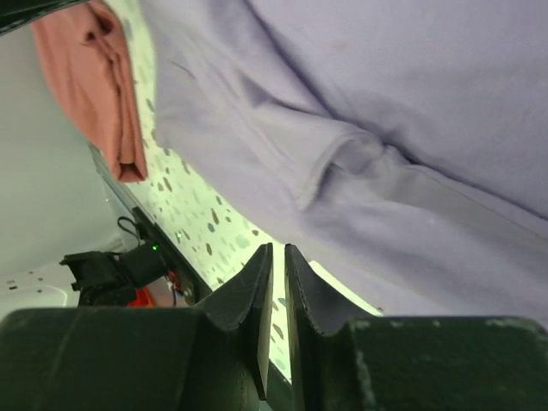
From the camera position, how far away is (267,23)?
184mm

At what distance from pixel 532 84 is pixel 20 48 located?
65.2 centimetres

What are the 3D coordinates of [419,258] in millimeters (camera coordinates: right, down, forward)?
(75, 27, 172)

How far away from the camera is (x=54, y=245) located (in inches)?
30.04

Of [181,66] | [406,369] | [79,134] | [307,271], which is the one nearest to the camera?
[406,369]

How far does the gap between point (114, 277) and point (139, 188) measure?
0.14 metres

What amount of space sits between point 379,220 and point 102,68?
1.085 feet

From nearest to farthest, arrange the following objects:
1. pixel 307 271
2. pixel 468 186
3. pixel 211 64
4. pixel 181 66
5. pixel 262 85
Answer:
pixel 307 271, pixel 468 186, pixel 262 85, pixel 211 64, pixel 181 66

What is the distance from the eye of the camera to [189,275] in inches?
19.79

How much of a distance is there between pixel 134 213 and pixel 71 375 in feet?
1.99

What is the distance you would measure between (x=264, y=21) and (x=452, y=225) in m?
0.14

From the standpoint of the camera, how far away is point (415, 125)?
0.471 ft

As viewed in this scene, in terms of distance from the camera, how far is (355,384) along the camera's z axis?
0.04 m

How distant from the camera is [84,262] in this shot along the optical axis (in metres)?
0.48

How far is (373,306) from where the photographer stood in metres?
0.21

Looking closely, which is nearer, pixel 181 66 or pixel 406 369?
pixel 406 369

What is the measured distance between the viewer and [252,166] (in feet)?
0.76

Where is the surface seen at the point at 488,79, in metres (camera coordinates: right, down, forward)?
(0.075, -0.044, 0.115)

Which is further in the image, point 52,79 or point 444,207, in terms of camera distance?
point 52,79

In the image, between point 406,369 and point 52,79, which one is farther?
point 52,79

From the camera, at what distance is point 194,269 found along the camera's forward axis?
19.62 inches

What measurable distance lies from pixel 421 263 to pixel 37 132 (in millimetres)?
674

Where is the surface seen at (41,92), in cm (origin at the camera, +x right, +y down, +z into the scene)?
(-38.8, -18.8, 57.0)
